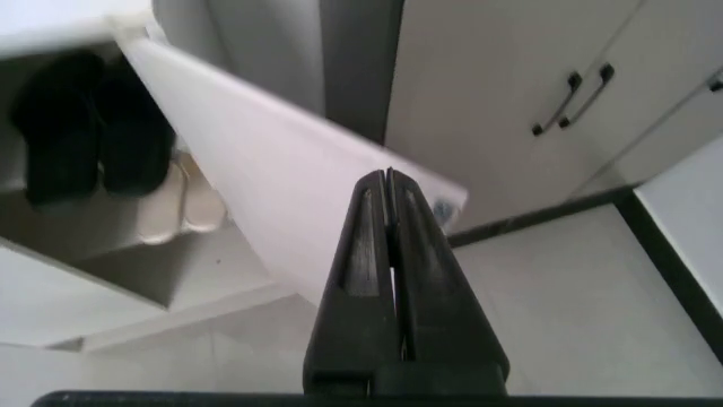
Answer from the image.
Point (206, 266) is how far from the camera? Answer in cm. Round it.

92 cm.

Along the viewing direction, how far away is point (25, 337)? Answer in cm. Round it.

73 cm.

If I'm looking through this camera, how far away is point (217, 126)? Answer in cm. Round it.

31 cm.

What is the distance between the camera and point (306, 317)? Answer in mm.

1020 mm.

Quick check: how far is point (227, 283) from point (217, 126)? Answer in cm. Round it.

69 cm.

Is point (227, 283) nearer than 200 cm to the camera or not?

Yep.

